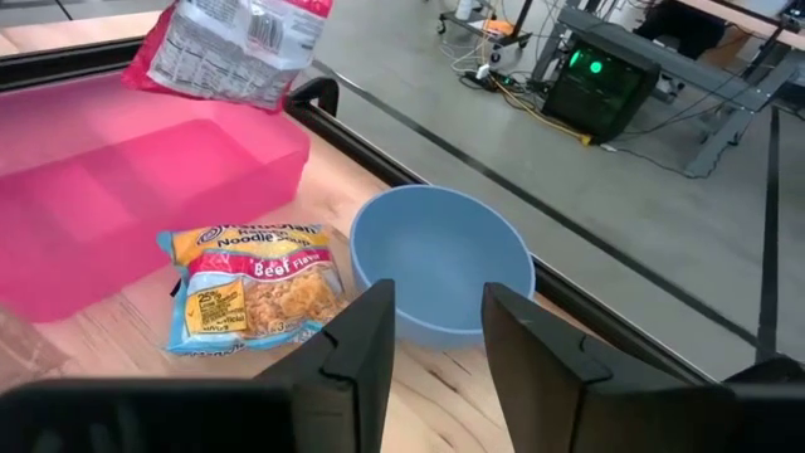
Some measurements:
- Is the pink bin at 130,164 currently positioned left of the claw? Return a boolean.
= true
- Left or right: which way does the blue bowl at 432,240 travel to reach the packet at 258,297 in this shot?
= left
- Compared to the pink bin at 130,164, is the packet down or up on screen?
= down
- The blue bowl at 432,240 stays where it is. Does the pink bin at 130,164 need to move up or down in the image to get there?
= down
